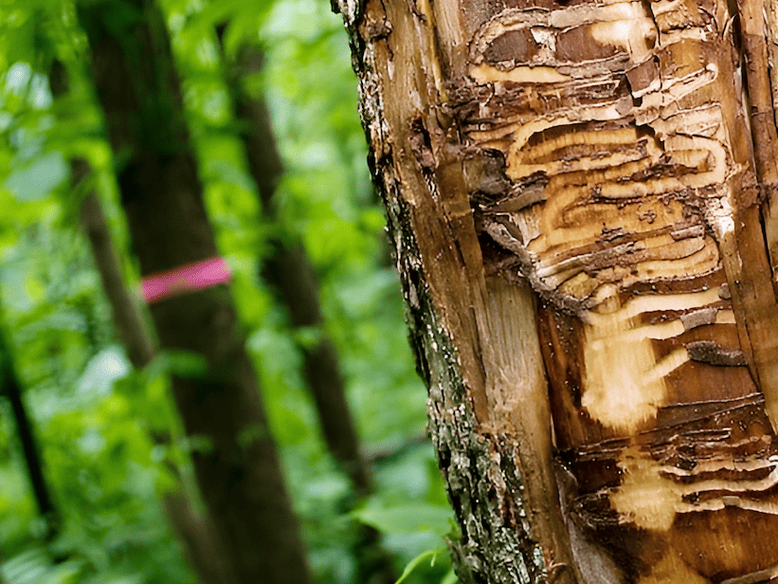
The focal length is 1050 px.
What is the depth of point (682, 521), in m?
0.875
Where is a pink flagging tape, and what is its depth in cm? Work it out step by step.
Pixel: (185, 279)
Edges: (140, 290), (230, 267)
Apparent size = √((230 - 140)² + (290 - 267)²) = 93 px
Actual size ≈ 14.0 cm
Depth = focal length · actual size / apparent size = 1050 · 14.0 / 93 = 158.1 cm
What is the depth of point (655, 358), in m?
0.870
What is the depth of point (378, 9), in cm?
87.3
